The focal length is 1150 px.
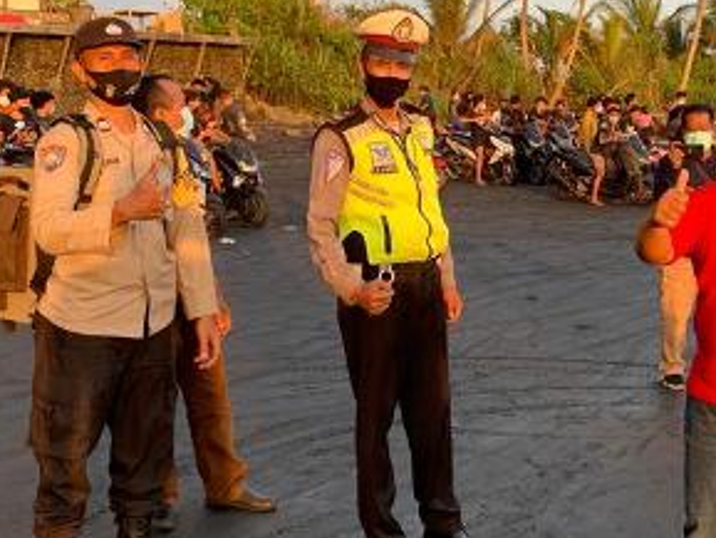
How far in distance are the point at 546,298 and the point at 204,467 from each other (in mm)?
5168

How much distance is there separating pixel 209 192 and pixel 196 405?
7.42 metres

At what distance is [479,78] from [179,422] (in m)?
25.7

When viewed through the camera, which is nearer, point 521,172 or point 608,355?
point 608,355

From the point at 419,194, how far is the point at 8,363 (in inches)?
158

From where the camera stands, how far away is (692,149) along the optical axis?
5601 mm

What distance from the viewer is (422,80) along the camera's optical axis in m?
29.2

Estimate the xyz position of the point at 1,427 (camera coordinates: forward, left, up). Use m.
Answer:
(5.77, 1.66, -0.74)

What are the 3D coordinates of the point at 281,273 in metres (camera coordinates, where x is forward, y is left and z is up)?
(10.36, 0.66, -0.04)

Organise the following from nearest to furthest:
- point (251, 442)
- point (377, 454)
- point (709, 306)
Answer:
point (709, 306), point (377, 454), point (251, 442)

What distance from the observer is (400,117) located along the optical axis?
12.9 ft

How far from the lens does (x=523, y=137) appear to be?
742 inches

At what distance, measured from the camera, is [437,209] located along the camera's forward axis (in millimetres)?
3930

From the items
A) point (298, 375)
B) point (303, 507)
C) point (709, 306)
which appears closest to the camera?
point (709, 306)

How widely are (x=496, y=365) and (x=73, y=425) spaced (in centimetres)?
379

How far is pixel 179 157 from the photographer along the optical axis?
12.4ft

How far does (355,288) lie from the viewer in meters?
3.60

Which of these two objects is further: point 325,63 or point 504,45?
point 504,45

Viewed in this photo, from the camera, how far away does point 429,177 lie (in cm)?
392

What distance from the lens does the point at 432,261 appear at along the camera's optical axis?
3873 millimetres

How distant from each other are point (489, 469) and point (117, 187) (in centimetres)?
225

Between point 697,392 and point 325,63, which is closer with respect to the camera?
point 697,392

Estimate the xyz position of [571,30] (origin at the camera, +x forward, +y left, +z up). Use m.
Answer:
(36.43, -6.90, 7.73)
